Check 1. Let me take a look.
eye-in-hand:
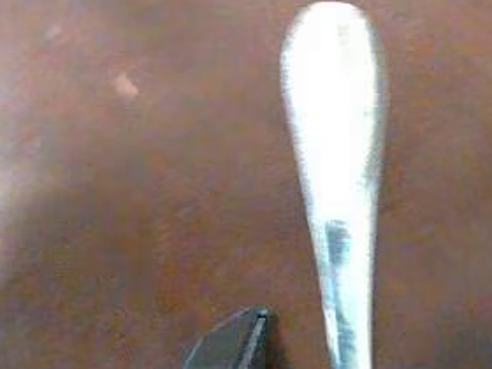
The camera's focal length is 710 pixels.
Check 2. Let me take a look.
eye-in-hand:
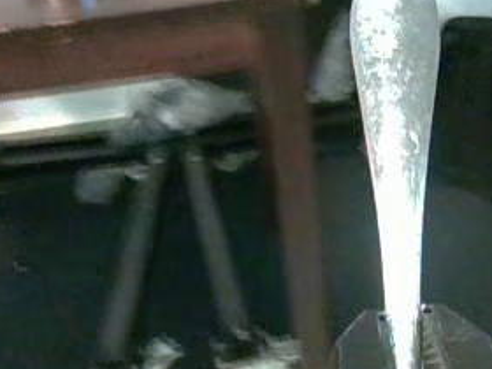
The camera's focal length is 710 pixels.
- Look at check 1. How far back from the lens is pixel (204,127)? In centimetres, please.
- 13.3 centimeters
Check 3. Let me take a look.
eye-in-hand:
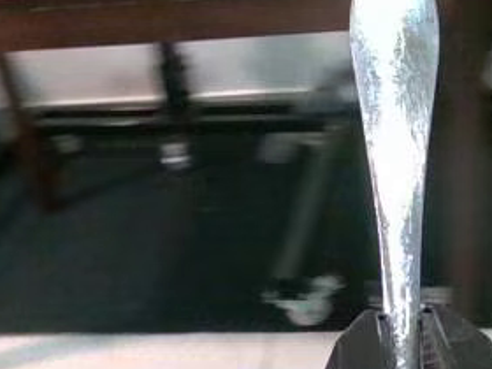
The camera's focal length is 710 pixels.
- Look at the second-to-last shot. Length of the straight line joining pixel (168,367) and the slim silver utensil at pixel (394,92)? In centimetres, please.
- 100.1 centimeters
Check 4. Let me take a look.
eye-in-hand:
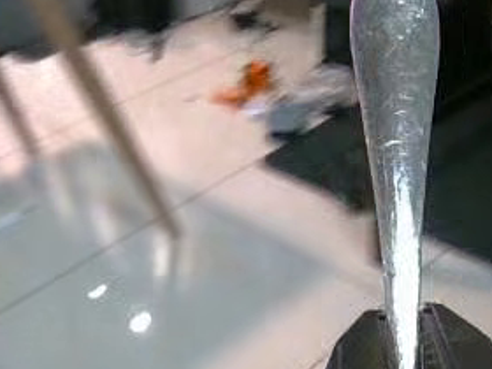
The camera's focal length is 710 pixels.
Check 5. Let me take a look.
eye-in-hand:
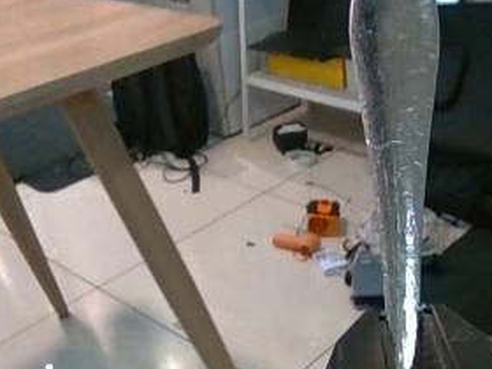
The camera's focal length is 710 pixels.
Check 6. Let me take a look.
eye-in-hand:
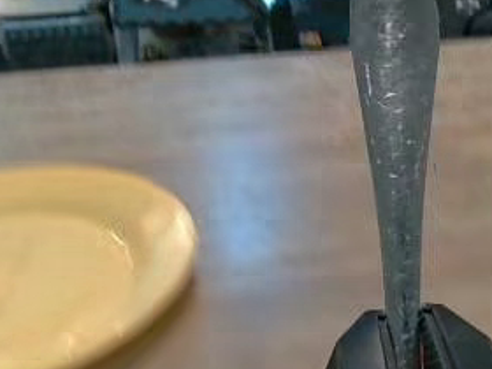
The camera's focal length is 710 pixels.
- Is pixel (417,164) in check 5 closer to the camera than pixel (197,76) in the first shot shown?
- Yes
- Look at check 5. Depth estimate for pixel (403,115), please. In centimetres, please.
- 11.0 centimeters
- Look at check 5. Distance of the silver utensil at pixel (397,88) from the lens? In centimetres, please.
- 11.2 centimeters
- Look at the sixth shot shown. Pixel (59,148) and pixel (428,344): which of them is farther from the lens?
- Pixel (59,148)
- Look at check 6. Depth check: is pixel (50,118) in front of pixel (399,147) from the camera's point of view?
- No
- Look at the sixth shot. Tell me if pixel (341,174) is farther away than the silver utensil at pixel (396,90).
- Yes
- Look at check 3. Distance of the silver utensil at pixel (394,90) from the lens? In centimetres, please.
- 11.2 centimeters
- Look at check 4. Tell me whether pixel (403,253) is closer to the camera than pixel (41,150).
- Yes
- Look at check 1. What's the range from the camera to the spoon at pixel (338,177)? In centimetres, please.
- 12.3 centimeters
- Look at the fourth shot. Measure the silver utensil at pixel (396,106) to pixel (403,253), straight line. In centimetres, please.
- 2.6 centimeters
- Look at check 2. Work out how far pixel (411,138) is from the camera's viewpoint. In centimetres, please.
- 11.0 centimeters
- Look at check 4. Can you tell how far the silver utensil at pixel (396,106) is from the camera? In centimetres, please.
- 11.3 centimeters
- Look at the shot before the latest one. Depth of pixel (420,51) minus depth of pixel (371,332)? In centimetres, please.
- 2.5 centimeters
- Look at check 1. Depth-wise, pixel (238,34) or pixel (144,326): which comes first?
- Pixel (144,326)
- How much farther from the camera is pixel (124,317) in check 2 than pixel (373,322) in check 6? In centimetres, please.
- 95.6 centimeters
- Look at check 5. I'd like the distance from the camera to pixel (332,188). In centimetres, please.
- 168.7 centimeters
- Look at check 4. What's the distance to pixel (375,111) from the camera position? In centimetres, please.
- 11.6 centimeters
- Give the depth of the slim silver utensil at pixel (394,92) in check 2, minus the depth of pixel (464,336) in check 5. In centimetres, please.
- 2.7 centimeters
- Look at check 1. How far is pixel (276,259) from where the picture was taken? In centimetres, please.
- 11.5 centimeters
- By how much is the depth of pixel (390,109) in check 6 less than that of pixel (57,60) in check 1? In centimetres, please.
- 3.1 centimeters
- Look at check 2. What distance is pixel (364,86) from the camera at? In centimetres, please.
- 11.9 centimeters
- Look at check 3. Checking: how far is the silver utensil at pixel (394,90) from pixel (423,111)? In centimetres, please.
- 0.6 centimeters
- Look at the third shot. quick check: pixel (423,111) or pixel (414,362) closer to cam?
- Pixel (414,362)
